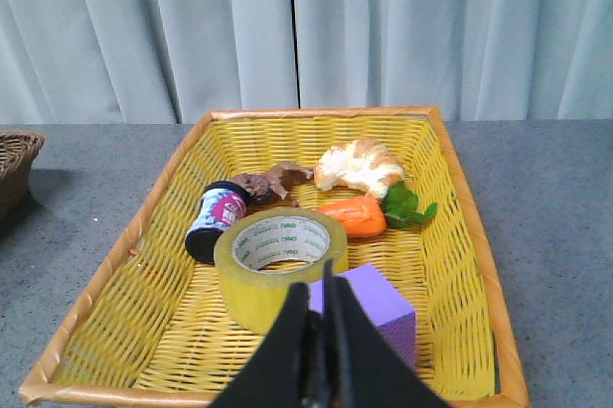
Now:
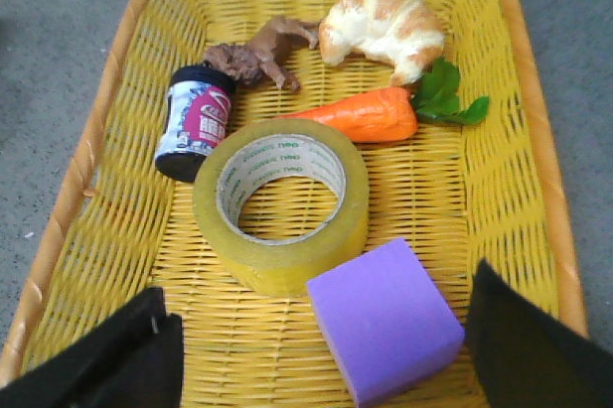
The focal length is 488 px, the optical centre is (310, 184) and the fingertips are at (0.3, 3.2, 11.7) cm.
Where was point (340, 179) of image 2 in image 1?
[326, 243]
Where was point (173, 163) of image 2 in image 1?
[200, 237]
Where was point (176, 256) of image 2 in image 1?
[191, 312]
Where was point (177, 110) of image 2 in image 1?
[207, 205]
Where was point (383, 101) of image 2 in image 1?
[359, 203]
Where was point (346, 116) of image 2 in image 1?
[332, 214]
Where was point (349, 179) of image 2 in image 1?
[332, 239]
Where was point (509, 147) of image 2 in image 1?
[450, 224]
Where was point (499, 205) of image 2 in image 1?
[447, 265]
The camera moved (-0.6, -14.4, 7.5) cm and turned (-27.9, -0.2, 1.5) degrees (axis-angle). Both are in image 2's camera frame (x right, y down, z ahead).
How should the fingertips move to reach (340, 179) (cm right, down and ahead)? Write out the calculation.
In image 1: (326, 243)
Lens distortion: small
With the camera's turn undone = (326, 243) rotated by (27.9, 0.2, -1.5) degrees = (327, -4)
Shift in y = -4 − 179 = -183 px
Pixels from centre = -4 − 184 = -188 px
Depth = (focal length × move down − pixels from centre × move ahead) / shift = (488 × (-14.4) − (-188) × 7.5) / (-183) = (-7027.2 − (-1410)) / (-183) = -5617.2 / (-183) = 30.7 cm
Right of the camera = (x − centre x) × depth / focal length = (340 − 310) × 30.7 / 488 = 1.9 cm
Down from the camera = (y − centre y) × depth / focal length = (179 − 184) × 30.7 / 488 = -0.3 cm
Offset = (right, down, depth) − fingertips = (1.9, -0.3, 30.7) − (0.3, 3.2, 11.7) = (1.6, -3.5, 19.0) cm
If I closed now, would that point be between the fingertips? no
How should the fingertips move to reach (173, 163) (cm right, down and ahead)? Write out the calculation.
In image 1: (200, 237)
Lens distortion: small
With the camera's turn undone = (200, 237) rotated by (27.9, 0.2, -1.5) degrees = (193, -7)
Shift in y = -7 − 163 = -170 px
Pixels from centre = -7 − 184 = -191 px
Depth = (focal length × move down − pixels from centre × move ahead) / shift = (488 × (-14.4) − (-191) × 7.5) / (-170) = (-7027.2 − (-1432.5)) / (-170) = -5594.7 / (-170) = 32.9 cm
Right of the camera = (x − centre x) × depth / focal length = (173 − 310) × 32.9 / 488 = -9.2 cm
Down from the camera = (y − centre y) × depth / focal length = (163 − 184) × 32.9 / 488 = -1.4 cm
Offset = (right, down, depth) − fingertips = (-9.2, -1.4, 32.9) − (0.3, 3.2, 11.7) = (-9.5, -4.6, 21.2) cm
If I closed now, would that point be between the fingertips? no
